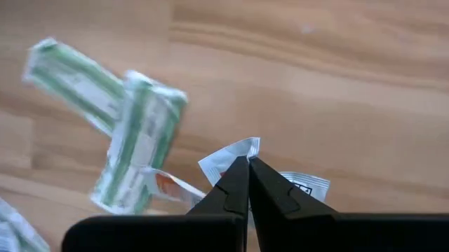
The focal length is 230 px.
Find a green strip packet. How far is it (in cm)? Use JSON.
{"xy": [155, 102], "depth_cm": 13.9}
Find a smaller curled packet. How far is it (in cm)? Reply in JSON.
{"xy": [165, 186], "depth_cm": 14.5}
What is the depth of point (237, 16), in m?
0.127
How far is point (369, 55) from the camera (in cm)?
12.2
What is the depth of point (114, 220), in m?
0.035
